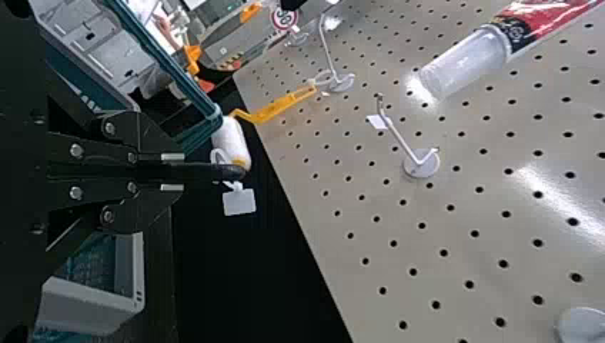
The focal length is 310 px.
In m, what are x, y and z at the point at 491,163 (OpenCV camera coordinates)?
(0.164, -0.006, 0.274)

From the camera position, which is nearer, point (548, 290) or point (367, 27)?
point (548, 290)

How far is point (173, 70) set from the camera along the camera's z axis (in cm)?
25.9

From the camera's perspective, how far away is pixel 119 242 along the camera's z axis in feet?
0.874

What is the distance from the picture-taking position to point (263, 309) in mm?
417

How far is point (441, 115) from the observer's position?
1.072ft

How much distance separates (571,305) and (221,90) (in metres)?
0.570

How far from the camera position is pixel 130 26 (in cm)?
22.7

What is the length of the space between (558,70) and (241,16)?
1.392ft

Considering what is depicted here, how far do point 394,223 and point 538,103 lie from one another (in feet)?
0.579

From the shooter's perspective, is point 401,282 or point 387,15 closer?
point 401,282

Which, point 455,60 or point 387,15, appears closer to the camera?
point 455,60

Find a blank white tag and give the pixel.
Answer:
[239, 202]

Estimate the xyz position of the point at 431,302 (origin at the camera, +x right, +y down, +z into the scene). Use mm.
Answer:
(94, 100, 234)

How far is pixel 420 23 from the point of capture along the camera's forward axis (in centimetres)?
42.9

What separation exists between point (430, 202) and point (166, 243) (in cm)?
48.7

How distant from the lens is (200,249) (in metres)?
0.544

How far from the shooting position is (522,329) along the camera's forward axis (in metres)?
0.202
